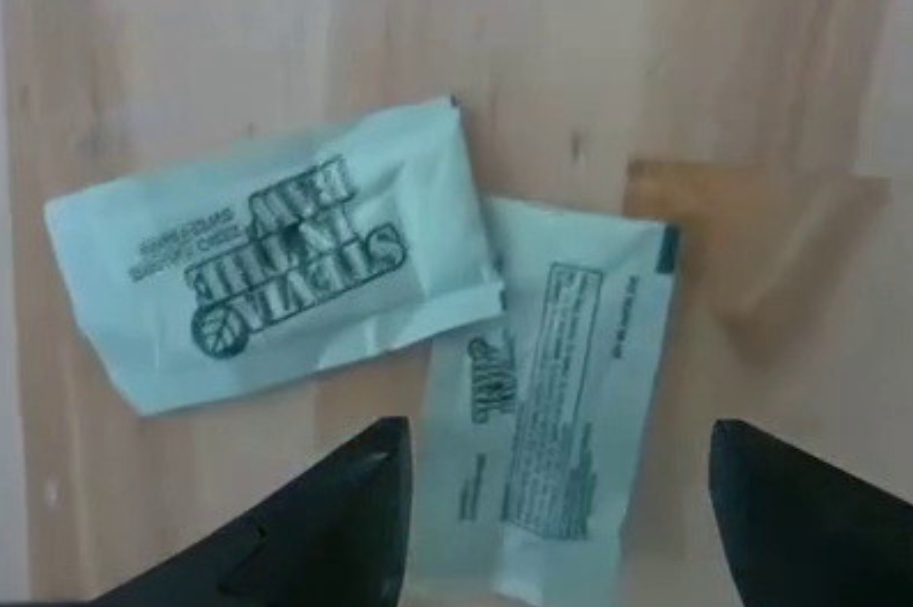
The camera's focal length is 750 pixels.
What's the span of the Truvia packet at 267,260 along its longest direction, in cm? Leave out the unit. 6.1
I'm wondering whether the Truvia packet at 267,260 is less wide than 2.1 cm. No
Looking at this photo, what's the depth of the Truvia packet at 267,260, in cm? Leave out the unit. 10.8
